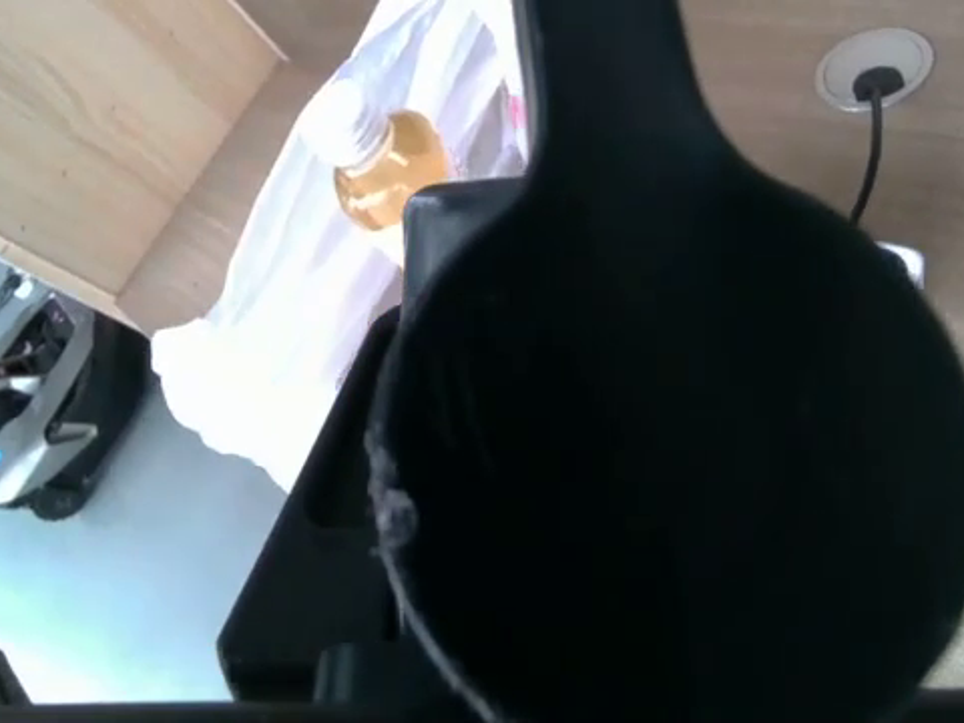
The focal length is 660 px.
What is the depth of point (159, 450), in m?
1.65
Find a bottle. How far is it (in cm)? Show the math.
Position in the image: (380, 147)
Edges: (338, 200), (420, 117)
Size in the image = sqrt((420 - 338)^2 + (200 - 117)^2) = 117 px
Real size ≈ 6.0 cm
Depth = focal length * real size / size in the image = 660 * 6.0 / 117 = 33.8 cm
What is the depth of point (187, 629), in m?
1.35
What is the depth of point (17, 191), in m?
0.60
